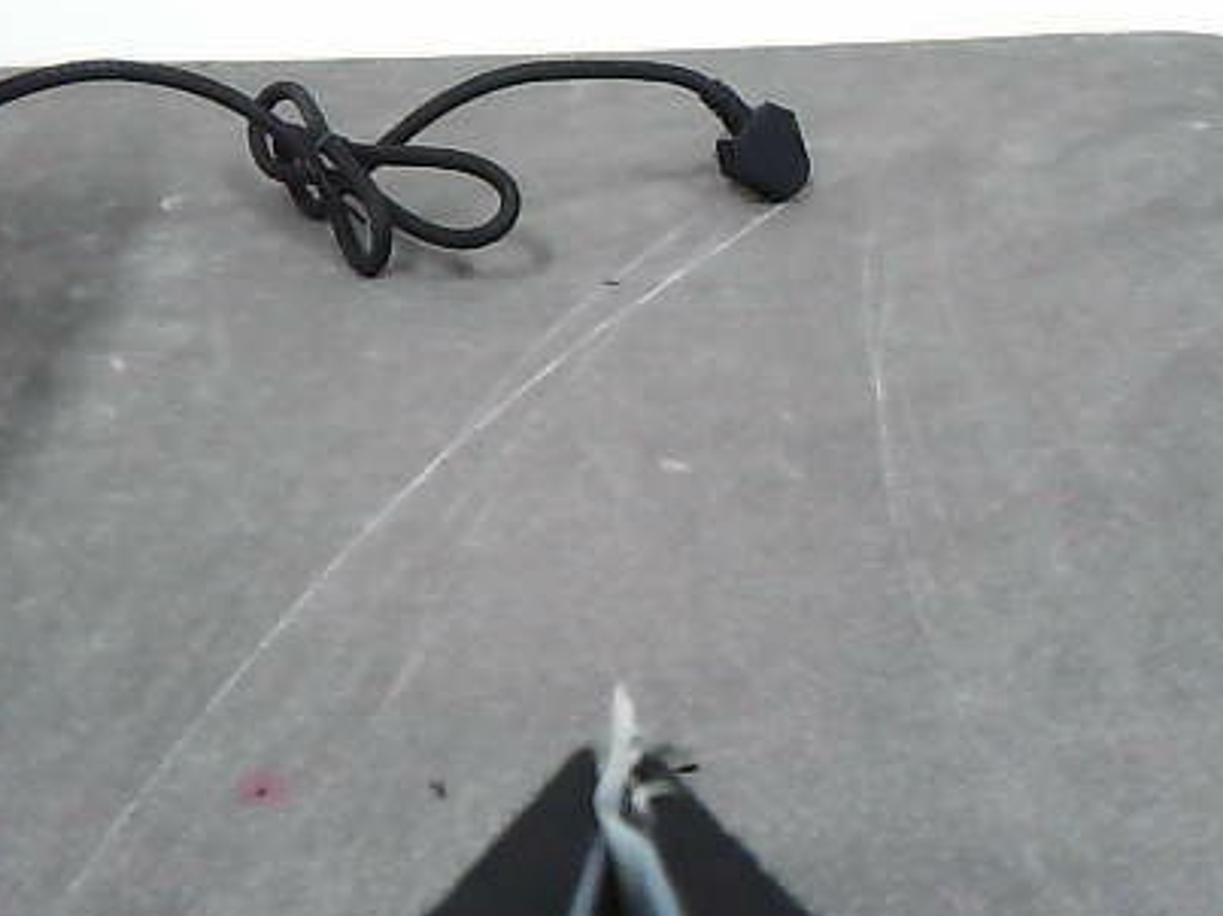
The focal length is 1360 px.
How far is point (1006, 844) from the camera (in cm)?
27.1
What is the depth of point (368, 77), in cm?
68.1
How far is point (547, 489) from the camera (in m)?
0.376
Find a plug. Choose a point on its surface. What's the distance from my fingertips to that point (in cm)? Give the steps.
Where the fingertips would meet: at (629, 845), depth ~ 12.3 cm
Plug: at (766, 150), depth ~ 53.6 cm
Ahead = object depth - fingertip depth = 53.6 - 12.3 = 41.3 cm
Right of the fingertips ~ 5.7 cm
Down from the fingertips ~ -17.4 cm
Straight-line distance = sqrt(ahead**2 + right**2 + down**2) = sqrt(41.3**2 + 5.7**2 + (-17.4)**2) = 45.2 cm
